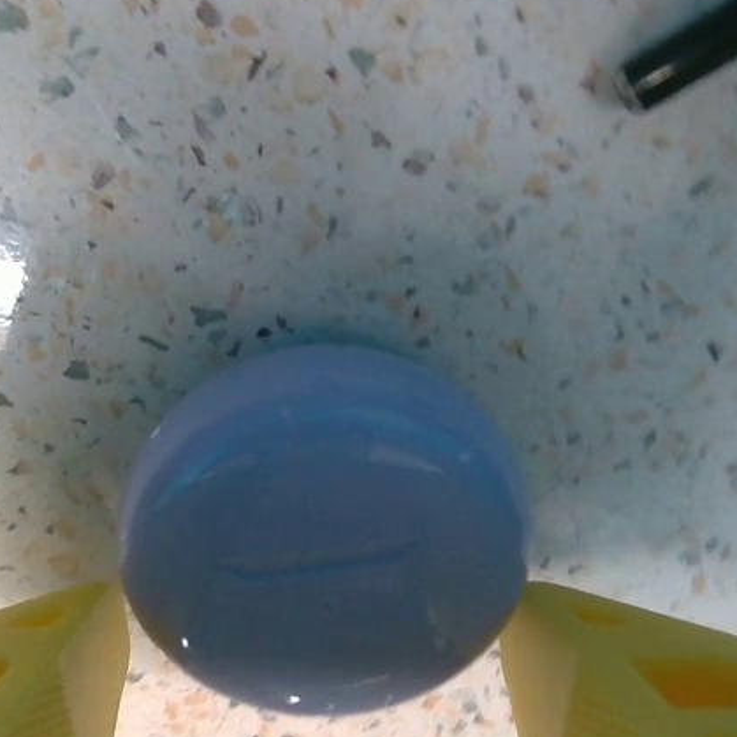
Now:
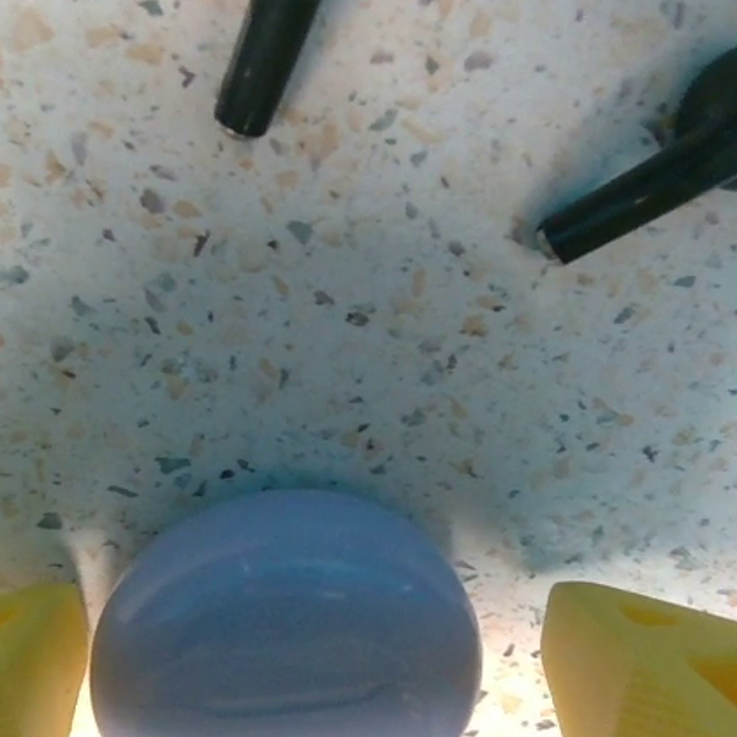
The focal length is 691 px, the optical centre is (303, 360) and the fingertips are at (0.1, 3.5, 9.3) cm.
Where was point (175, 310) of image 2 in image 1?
[223, 140]
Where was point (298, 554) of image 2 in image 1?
[337, 404]
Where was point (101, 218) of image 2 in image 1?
[153, 29]
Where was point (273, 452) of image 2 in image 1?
[314, 312]
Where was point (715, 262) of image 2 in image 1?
out of view
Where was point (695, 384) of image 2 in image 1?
out of view
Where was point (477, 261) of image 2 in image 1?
[547, 110]
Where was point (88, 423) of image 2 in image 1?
[124, 261]
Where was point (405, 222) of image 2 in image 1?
[474, 59]
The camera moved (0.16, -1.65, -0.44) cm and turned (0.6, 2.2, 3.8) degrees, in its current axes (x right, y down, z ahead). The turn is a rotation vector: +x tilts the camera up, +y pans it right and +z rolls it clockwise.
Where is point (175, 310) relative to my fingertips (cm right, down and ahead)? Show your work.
Match in image 1: (223, 140)
Lens distortion: small
With the camera's turn undone = (223, 140) rotated by (-0.6, -2.2, -3.8) degrees = (182, 153)
Parallax in y = 153 - 310 = -157 px
Pixels from centre = 153 - 360 = -207 px
Depth = (focal length * move down - pixels from centre * move ahead) / parallax = (691 * (-1.65) - (-207) * (-0.44)) / (-157) = (-1140.15 - 91.08) / (-157) = -1231.23 / (-157) = 7.8 cm
Right of the camera = (x - centre x) * depth / focal length = (175 - 303) * 7.8 / 691 = -1.4 cm
Down from the camera = (y - centre y) * depth / focal length = (310 - 360) * 7.8 / 691 = -0.6 cm
From the fingertips = (right, down, depth) - fingertips = (-1.4, -0.6, 7.8) - (0.1, 3.5, 9.3) = (-1.5, -4.1, -1.5) cm
Between the fingers? no
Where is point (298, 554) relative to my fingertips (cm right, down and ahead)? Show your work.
Match in image 1: (337, 404)
Lens distortion: small
With the camera's turn undone = (337, 404) rotated by (-0.6, -2.2, -3.8) degrees = (314, 410)
Parallax in y = 410 - 554 = -144 px
Pixels from centre = 410 - 360 = 50 px
Depth = (focal length * move down - pixels from centre * move ahead) / parallax = (691 * (-1.65) - 50 * (-0.44)) / (-144) = (-1140.15 - (-22)) / (-144) = -1118.15 / (-144) = 7.8 cm
Right of the camera = (x - centre x) * depth / focal length = (298 - 303) * 7.8 / 691 = -0.1 cm
Down from the camera = (y - centre y) * depth / focal length = (554 - 360) * 7.8 / 691 = 2.2 cm
From the fingertips = (right, down, depth) - fingertips = (-0.1, 2.2, 7.8) - (0.1, 3.5, 9.3) = (-0.2, -1.3, -1.5) cm
Between the fingers? no
